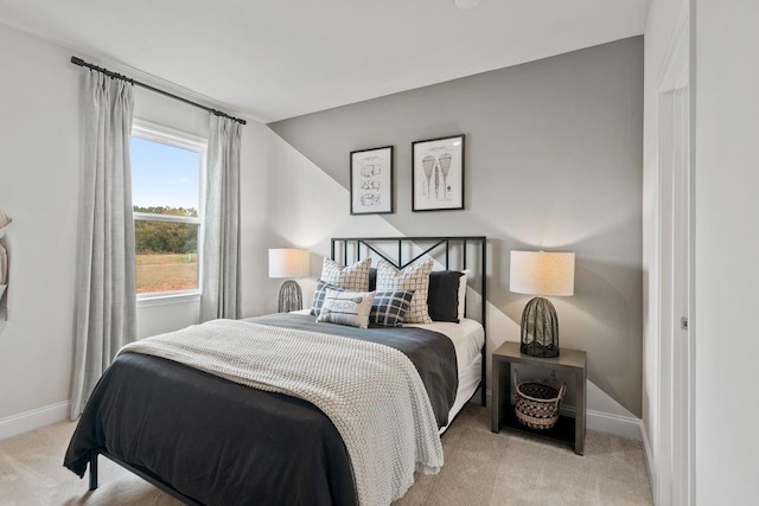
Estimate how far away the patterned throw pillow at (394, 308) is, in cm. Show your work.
Edge pixels: (370, 326), (413, 291)
Actual size ≈ 39.8 cm
Size in the image = √((413 − 370)² + (326 − 291)²) = 55 px
Focal length ≈ 380 px
Depth = focal length × actual size / size in the image = 380 × 39.8 / 55 = 275.0 cm
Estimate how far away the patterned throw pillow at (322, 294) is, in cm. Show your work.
Edge pixels: (338, 287), (310, 315)
Actual size ≈ 31.9 cm
Size in the image = √((338 − 310)² + (315 − 287)²) = 40 px
Depth = focal length × actual size / size in the image = 380 × 31.9 / 40 = 303.1 cm
